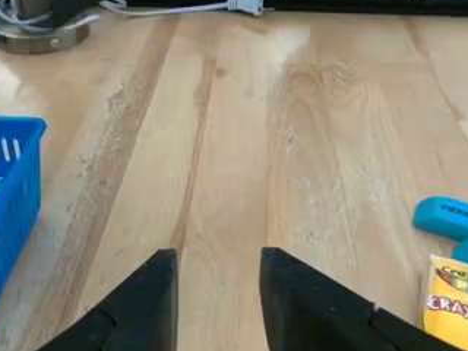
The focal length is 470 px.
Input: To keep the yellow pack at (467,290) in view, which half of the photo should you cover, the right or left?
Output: left
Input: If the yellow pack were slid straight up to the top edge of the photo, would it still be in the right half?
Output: yes
